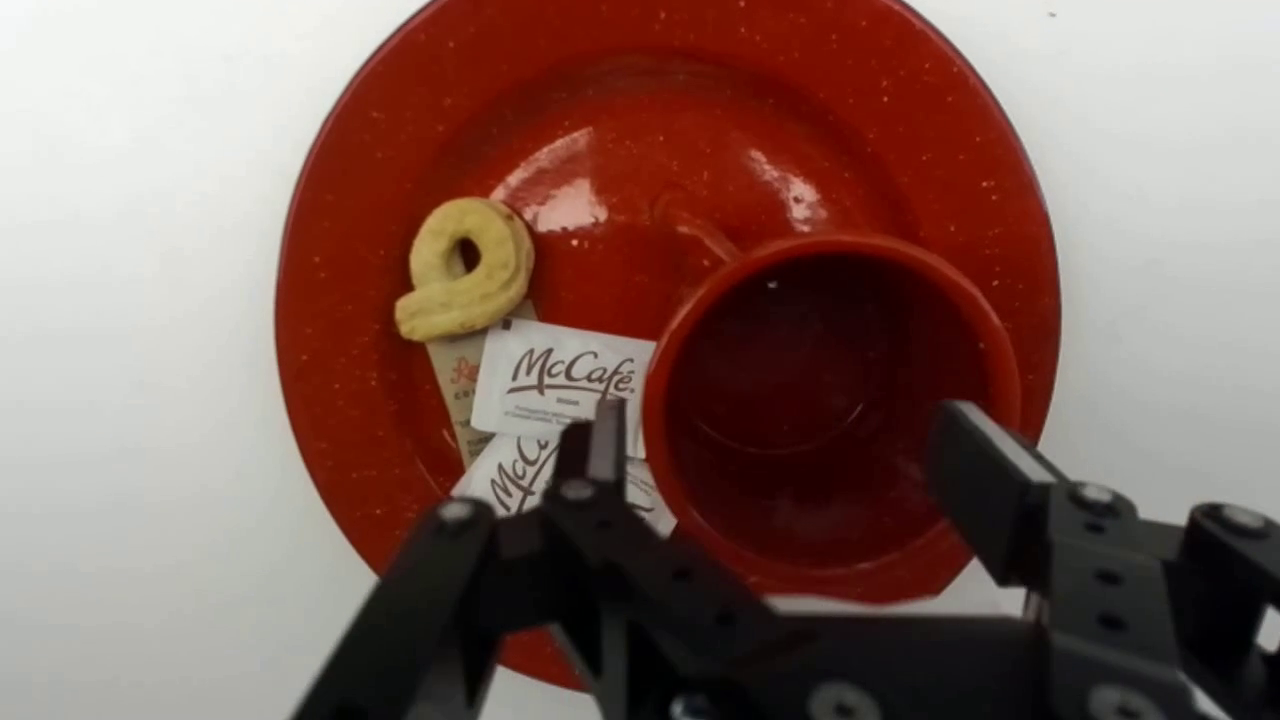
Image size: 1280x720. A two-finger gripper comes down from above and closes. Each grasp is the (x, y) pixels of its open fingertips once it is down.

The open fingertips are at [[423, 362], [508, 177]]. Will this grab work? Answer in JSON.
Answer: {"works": true}

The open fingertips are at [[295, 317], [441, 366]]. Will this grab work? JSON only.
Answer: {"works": false, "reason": "slips"}

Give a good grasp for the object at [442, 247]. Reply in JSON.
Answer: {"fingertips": [[390, 244], [556, 306]]}

